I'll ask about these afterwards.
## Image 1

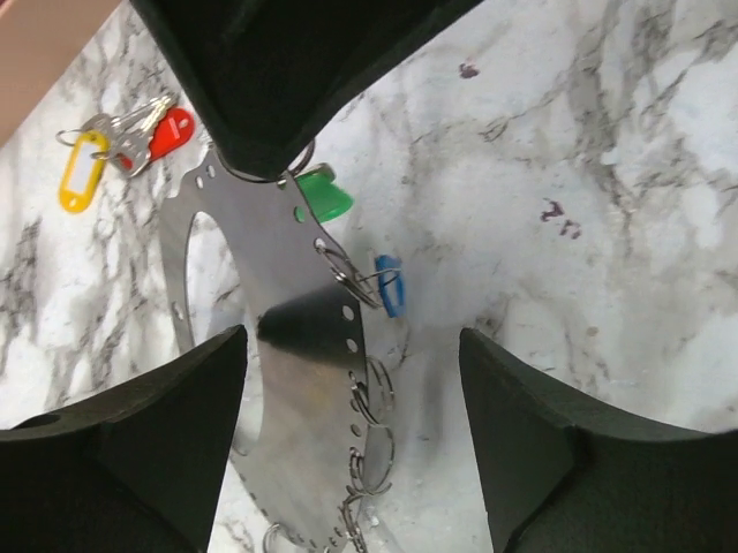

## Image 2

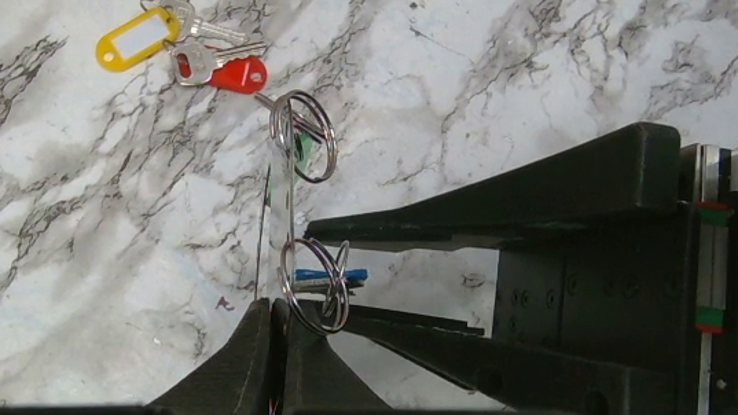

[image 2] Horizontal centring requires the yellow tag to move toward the right.
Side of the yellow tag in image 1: left.
